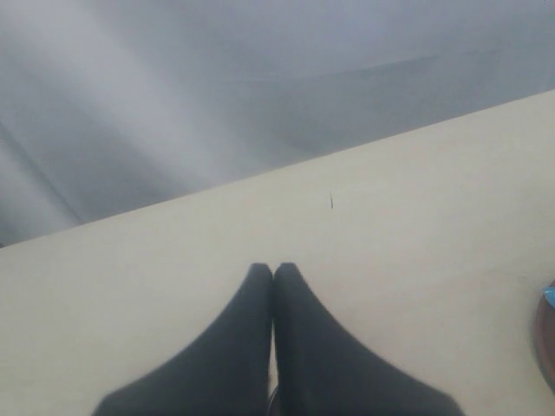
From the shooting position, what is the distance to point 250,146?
73.3 centimetres

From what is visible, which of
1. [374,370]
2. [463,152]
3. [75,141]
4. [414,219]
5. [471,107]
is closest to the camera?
[374,370]

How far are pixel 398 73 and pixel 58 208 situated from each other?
2.018 feet

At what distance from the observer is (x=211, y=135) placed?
0.705 metres

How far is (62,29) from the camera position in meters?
0.569

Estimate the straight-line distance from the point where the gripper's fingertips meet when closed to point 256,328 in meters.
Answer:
0.040

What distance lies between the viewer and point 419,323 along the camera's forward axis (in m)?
0.365

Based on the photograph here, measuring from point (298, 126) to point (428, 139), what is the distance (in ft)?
0.800

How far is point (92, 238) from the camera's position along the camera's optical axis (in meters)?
0.529

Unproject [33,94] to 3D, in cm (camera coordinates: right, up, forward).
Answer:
(-34.5, 13.5, 61.4)

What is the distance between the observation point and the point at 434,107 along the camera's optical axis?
74.7 cm

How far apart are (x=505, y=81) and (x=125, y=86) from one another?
0.625 m

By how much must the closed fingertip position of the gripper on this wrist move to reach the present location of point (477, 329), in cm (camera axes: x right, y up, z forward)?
(16.3, -8.3, 23.2)

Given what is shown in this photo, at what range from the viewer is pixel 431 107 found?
29.37 inches

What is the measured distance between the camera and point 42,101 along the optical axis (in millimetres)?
623

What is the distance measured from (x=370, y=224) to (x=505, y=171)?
0.164 metres

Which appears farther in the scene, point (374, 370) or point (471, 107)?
point (471, 107)

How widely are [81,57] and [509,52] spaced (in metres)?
0.661

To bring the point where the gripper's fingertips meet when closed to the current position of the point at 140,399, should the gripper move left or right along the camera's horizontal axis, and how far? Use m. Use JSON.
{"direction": "left", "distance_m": 0.019}

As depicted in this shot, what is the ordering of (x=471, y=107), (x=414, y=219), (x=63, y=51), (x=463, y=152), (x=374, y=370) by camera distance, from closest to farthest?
(x=374, y=370) → (x=414, y=219) → (x=463, y=152) → (x=63, y=51) → (x=471, y=107)

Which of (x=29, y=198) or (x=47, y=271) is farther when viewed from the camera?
(x=29, y=198)

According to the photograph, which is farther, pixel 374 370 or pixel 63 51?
pixel 63 51

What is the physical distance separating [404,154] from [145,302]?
343 millimetres

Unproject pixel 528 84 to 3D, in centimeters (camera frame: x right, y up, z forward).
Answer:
(44.1, 18.3, 75.2)

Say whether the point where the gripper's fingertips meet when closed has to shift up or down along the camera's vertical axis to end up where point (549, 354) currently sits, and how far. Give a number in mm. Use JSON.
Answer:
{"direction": "down", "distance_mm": 89}

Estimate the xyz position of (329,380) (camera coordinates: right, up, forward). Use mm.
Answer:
(8, -27, 61)

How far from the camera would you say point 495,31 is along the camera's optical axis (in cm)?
67.8
